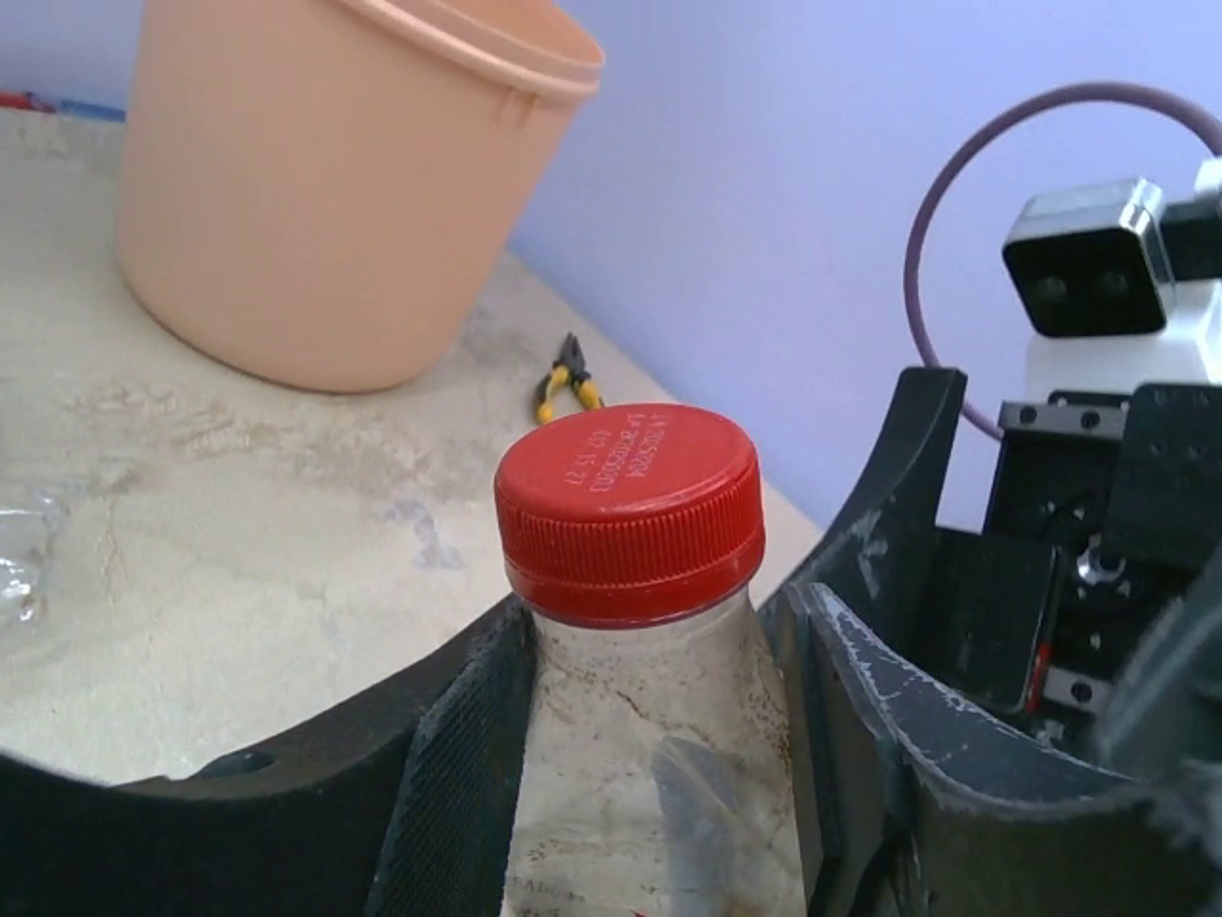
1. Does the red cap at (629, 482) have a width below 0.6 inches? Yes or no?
No.
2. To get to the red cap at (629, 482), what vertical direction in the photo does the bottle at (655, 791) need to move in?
Up.
